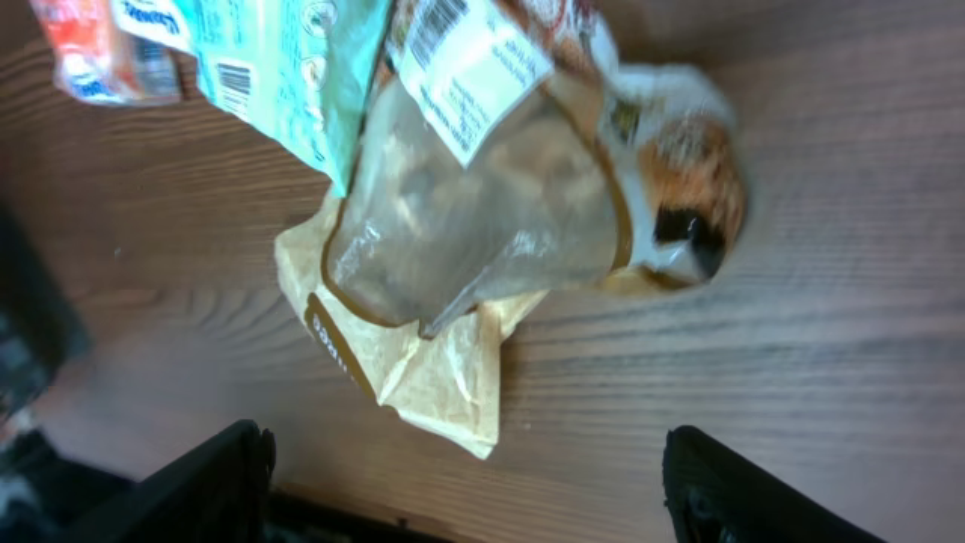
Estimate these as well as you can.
(1) Quick question: if the gripper goes left, does it move toward the teal packet?
(A) Yes (B) No
Solution: (A)
(2) From the camera's view, does the gripper sit left or right of the white barcode label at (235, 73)?
(A) left (B) right
Solution: (B)
